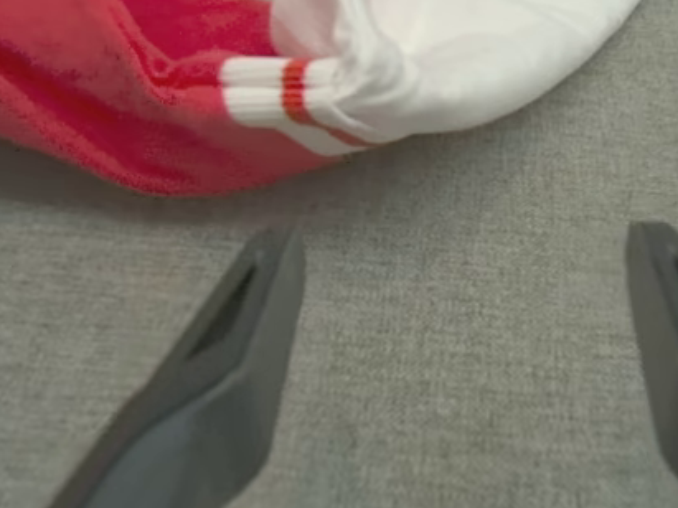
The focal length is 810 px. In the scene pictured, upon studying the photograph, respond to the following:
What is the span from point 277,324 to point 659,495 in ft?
0.246

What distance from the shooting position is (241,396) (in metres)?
0.084

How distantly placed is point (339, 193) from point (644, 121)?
75 mm

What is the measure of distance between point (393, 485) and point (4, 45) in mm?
99

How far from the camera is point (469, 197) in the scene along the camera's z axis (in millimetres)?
168

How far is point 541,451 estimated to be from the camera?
135 mm

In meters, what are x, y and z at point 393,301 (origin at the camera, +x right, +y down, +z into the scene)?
(0.010, 0.009, 0.154)

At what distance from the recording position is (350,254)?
160 mm

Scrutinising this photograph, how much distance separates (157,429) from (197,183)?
86mm

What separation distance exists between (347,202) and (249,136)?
0.036 metres

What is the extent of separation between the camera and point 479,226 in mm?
164

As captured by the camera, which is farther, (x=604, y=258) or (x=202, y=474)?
(x=604, y=258)

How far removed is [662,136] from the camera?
180mm

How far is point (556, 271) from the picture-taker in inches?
6.16

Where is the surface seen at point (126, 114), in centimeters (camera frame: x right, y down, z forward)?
(-3.6, -2.4, 14.4)

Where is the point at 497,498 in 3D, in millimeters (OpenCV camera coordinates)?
(25, 39, 131)

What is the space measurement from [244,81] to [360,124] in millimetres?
19

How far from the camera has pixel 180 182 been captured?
0.513 feet

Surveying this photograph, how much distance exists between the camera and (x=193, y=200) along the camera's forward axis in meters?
0.169
